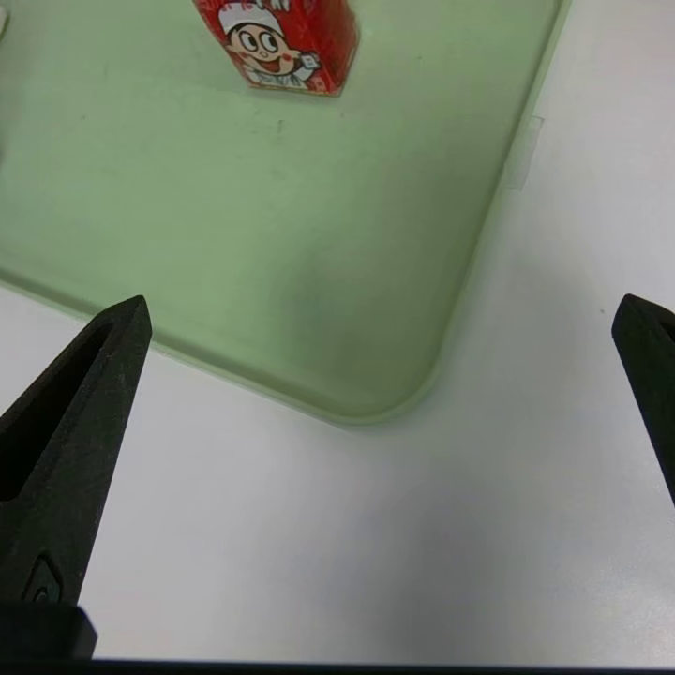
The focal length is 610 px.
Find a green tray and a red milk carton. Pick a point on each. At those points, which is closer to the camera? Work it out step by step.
Green tray: at (278, 209), depth ≈ 27.6 cm
Red milk carton: at (287, 38), depth ≈ 24.2 cm
Compare the depths: 24.2 < 27.6
Answer: red milk carton
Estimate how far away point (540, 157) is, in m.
0.242
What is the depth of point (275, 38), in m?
0.244
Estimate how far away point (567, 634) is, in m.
0.212
